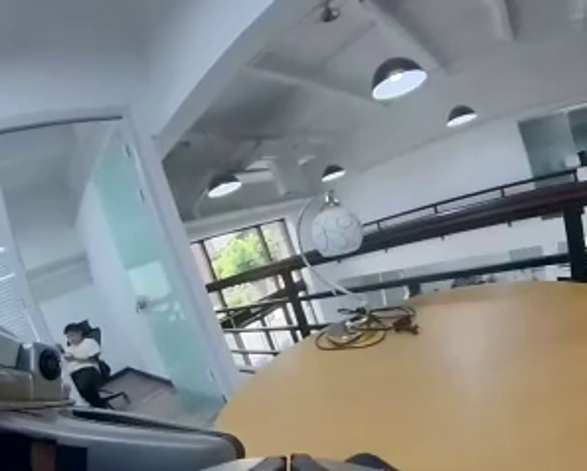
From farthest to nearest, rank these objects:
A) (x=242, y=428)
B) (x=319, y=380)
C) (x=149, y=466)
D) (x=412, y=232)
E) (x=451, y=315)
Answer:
(x=412, y=232)
(x=451, y=315)
(x=319, y=380)
(x=242, y=428)
(x=149, y=466)

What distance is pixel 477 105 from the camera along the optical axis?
4.995 meters

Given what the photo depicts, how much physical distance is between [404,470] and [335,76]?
17.158 ft

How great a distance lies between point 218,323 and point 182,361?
0.600 meters

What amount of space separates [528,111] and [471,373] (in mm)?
6457

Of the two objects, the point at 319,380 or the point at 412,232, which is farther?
the point at 412,232

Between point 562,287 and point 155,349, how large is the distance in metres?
3.240

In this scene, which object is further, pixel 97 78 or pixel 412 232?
pixel 97 78

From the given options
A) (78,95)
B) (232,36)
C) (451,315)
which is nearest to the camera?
(451,315)

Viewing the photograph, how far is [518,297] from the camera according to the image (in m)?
0.673

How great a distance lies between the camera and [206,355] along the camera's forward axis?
1.965 metres

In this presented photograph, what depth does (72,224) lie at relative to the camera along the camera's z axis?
11.928 ft

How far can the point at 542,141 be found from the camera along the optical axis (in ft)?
15.572

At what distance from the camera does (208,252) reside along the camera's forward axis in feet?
18.411

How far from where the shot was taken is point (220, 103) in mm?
4324

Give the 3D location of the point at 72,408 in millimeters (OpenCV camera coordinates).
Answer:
(-122, 87, 120)

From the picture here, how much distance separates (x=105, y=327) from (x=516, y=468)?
454.3cm

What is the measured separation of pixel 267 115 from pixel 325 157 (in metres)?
1.861

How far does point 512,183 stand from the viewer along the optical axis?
502.4cm

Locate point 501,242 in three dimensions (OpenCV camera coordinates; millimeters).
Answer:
(3901, -34, 5091)

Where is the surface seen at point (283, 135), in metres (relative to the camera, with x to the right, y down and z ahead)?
(-0.178, -1.875, 5.681)

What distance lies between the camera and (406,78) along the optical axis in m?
2.591
